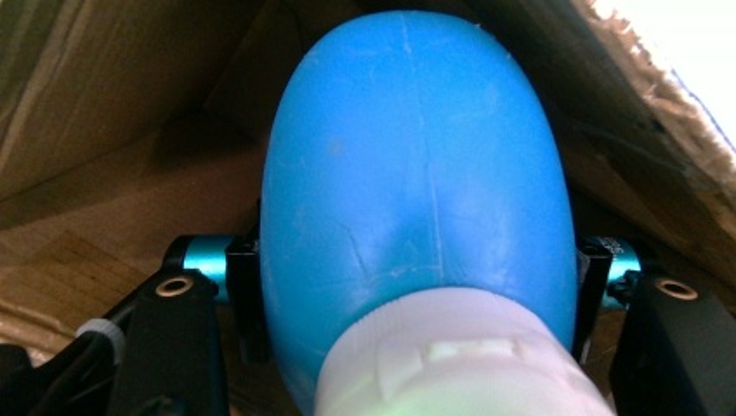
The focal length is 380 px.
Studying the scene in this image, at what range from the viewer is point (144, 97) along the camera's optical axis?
114 millimetres

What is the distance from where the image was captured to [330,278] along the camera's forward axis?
7.0cm

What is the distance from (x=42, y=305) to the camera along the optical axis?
0.068 meters

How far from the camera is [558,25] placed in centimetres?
5.6

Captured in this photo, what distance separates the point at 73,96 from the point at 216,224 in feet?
0.191

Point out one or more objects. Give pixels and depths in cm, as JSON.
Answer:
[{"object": "blue bottle", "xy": [417, 174], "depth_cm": 6.9}]

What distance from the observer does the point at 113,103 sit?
0.096 metres

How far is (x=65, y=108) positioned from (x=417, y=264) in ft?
0.251

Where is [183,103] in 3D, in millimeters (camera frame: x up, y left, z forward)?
(45, 79, 160)

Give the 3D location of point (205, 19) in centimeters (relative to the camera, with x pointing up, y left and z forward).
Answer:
(6.3, 5.4, 12.5)

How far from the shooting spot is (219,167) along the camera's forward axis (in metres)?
0.161

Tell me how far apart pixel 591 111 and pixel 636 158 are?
13 mm

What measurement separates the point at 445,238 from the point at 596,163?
42 mm

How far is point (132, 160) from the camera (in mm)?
120

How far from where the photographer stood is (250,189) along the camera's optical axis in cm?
16.7

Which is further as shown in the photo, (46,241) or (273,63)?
(273,63)

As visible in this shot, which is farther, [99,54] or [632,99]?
[99,54]

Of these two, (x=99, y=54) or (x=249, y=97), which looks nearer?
(x=99, y=54)
